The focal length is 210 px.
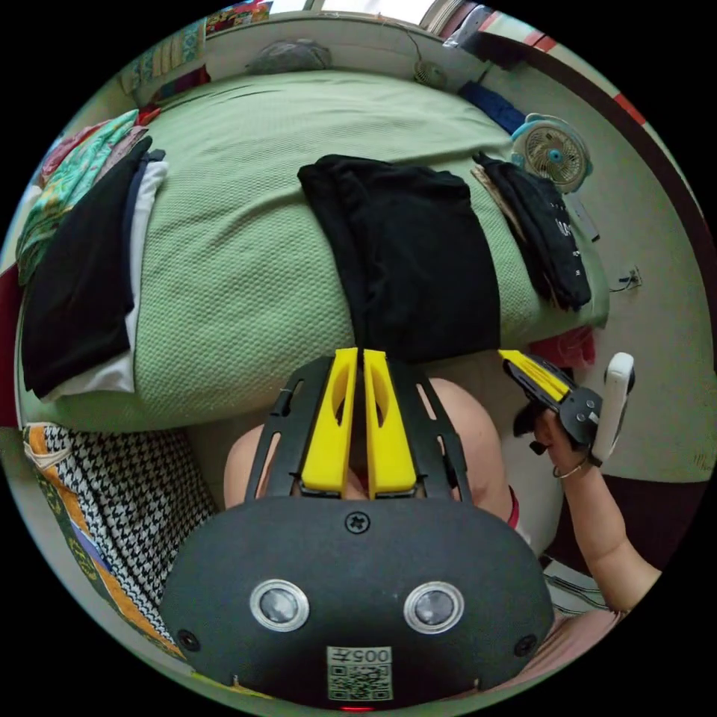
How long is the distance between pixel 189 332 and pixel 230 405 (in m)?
0.120

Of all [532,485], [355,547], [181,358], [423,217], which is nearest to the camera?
[355,547]

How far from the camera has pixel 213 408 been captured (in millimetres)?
260

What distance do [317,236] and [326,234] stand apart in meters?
0.013

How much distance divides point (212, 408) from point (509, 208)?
697 mm

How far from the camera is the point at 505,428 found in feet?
3.177

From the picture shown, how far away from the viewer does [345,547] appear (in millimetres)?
42

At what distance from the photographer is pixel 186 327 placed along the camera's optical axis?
22.4cm

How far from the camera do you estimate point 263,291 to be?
9.98 inches

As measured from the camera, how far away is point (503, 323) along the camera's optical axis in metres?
0.345

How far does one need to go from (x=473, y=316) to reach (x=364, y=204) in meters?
0.249

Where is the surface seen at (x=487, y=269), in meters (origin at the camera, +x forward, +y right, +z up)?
(0.302, 0.215, 0.161)

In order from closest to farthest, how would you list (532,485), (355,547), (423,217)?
1. (355,547)
2. (423,217)
3. (532,485)

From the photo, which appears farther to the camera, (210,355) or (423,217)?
(423,217)

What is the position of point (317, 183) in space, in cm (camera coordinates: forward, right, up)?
(25.7, -7.3, 28.9)

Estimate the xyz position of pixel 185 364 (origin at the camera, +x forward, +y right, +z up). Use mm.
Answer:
(226, -243, 0)

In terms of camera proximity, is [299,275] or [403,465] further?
[299,275]

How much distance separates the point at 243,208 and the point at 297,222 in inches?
3.73

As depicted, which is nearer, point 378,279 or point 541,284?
point 378,279

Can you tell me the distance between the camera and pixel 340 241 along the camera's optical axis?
0.262m

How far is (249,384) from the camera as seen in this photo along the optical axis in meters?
0.262

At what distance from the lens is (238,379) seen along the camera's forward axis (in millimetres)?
255

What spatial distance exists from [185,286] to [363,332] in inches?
10.50
